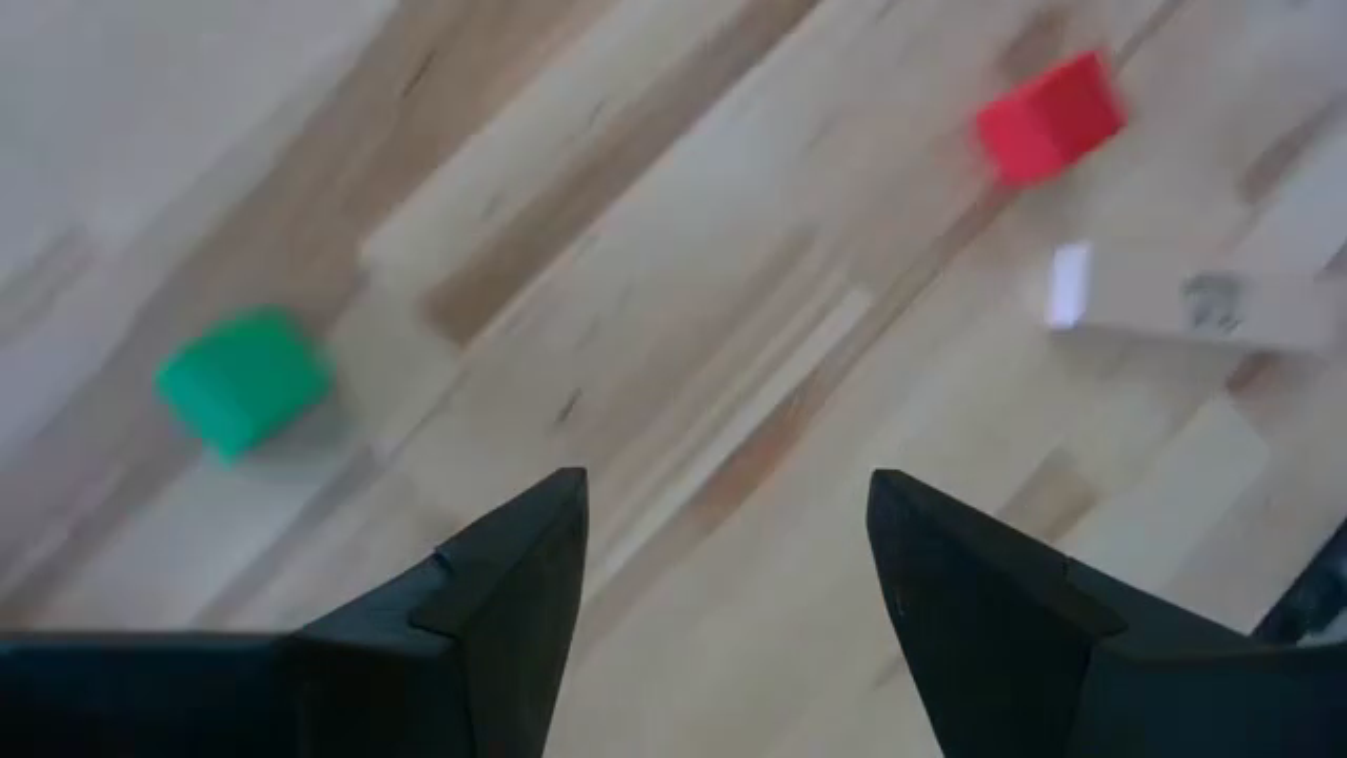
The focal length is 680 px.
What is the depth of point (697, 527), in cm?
23.9
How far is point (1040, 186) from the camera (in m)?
0.26
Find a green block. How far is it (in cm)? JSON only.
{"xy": [243, 380], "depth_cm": 18.9}
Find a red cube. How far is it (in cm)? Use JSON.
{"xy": [1047, 114], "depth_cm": 22.1}
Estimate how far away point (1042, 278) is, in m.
0.26
